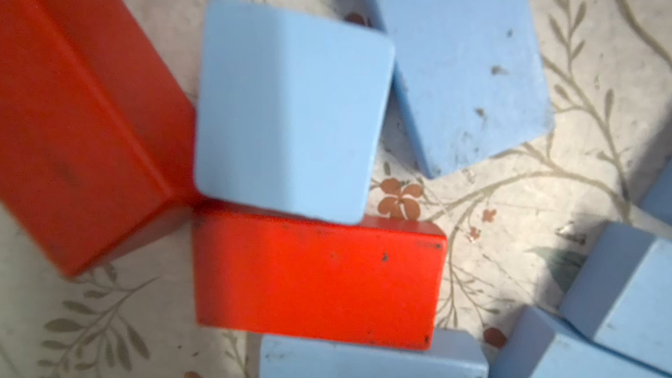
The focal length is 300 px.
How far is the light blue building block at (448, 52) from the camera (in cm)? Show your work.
Actual span ≈ 2.9 cm
Opposite edges: (395, 70), (533, 25)
Span in pixels = √((533 - 395)² + (70 - 25)²) = 145 px
Distance from the camera = focal length × actual span / span in pixels = 300 × 2.9 / 145 = 6.0 cm
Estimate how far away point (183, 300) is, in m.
0.09
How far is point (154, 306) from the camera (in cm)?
8.6
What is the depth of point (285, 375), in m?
0.08
